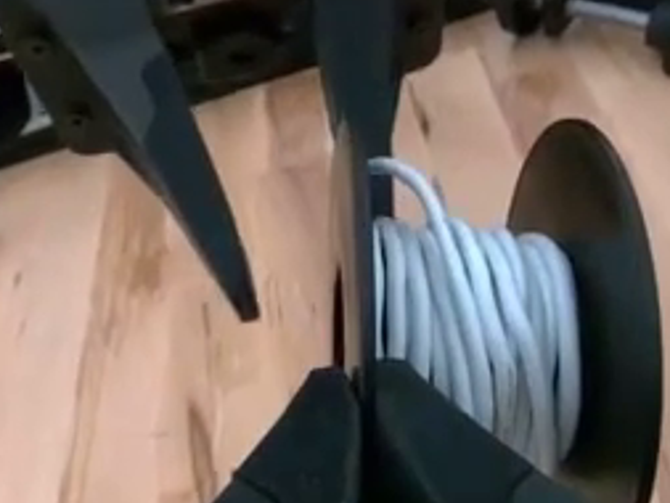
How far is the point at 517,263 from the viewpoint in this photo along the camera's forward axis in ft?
0.383

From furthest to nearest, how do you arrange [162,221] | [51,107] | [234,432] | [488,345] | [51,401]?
[162,221], [51,401], [234,432], [51,107], [488,345]

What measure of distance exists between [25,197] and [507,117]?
29.6 cm

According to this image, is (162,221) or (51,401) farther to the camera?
(162,221)

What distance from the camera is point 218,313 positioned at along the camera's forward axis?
1.317 feet

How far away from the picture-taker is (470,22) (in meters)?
0.513

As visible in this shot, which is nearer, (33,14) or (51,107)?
(33,14)

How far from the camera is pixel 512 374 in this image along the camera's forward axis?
109mm

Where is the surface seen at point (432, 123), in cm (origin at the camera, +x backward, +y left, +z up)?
(-45.7, -5.1, 6.8)

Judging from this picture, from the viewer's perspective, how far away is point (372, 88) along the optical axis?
15.6 centimetres

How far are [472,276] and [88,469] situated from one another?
285mm

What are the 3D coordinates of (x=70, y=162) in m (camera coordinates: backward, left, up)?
(-0.539, 0.170, 0.057)

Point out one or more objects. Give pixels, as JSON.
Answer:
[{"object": "white cord", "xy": [472, 313]}]

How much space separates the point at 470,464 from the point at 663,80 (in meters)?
0.391

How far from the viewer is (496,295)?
0.113 m

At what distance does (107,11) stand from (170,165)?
0.110ft

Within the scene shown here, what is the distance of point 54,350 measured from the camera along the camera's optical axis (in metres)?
0.417

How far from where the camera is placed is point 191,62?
0.665ft
